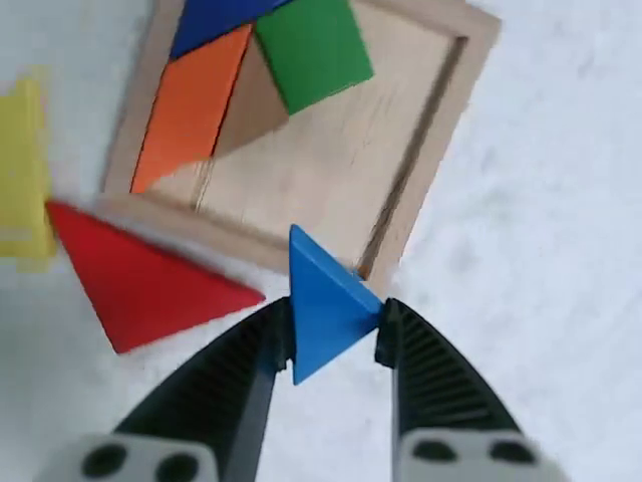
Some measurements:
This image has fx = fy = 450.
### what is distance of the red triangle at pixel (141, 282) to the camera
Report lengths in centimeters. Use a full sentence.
The range from the camera to the red triangle at pixel (141, 282) is 18.6 cm.

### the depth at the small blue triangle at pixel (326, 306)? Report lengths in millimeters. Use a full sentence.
The depth of the small blue triangle at pixel (326, 306) is 122 mm.

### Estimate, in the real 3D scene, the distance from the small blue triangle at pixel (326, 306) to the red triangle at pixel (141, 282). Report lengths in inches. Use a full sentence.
The real-world distance between the small blue triangle at pixel (326, 306) and the red triangle at pixel (141, 282) is approximately 3.9 in.

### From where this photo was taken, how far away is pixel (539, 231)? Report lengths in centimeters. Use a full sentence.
Seen from the camera, pixel (539, 231) lies at a depth of 19.5 cm.

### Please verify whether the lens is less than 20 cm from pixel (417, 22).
Yes

